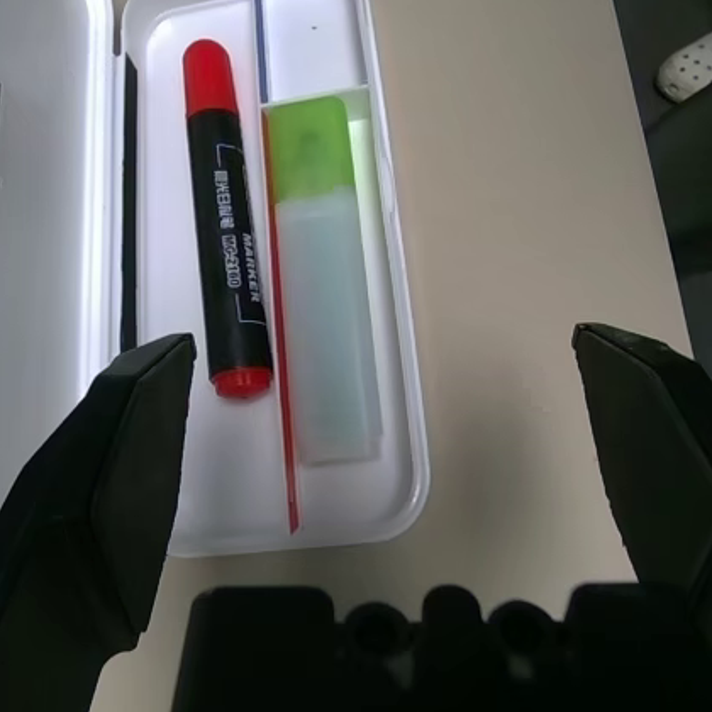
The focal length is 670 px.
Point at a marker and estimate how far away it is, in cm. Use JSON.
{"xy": [238, 341], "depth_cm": 19.0}
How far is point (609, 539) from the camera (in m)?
0.174
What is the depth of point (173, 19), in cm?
24.0
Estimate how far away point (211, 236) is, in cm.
20.1
